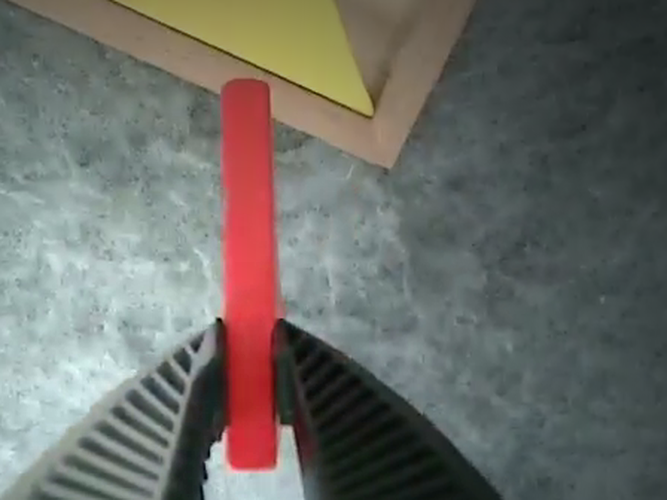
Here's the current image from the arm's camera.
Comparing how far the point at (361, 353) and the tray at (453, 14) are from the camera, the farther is the point at (361, 353).
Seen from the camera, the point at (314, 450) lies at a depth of 9.6 cm.
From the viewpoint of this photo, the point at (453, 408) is 20.7 cm away.
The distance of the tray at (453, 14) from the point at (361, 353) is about 9.7 cm.
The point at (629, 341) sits 19.9 cm from the camera.
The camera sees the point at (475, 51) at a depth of 17.1 cm.
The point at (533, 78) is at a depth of 17.3 cm.
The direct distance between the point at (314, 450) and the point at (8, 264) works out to 13.4 cm.
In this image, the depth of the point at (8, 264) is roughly 19.0 cm.
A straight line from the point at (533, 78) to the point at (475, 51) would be 1.6 cm long.
